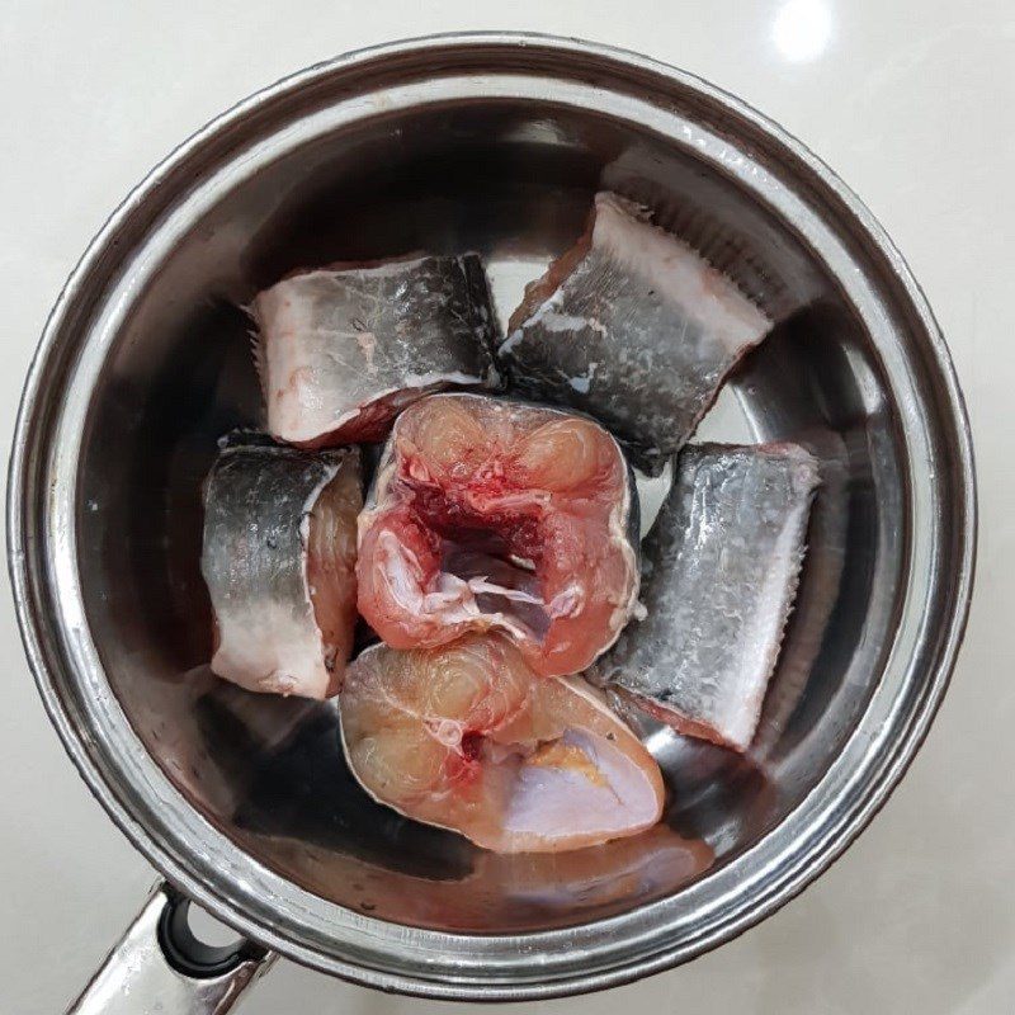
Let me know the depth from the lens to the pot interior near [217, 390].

The depth is 33.6 centimeters.

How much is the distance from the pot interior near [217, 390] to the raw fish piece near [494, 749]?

9.8 centimeters

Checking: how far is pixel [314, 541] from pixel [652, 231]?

9.7 centimeters

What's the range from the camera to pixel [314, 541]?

I'd estimate 32.4 centimeters.

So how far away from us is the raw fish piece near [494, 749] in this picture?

Somewhere near 32.8 centimeters.

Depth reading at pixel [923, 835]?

Estimated at 35.2 centimeters.

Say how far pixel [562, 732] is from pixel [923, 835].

roughly 9.0 centimeters

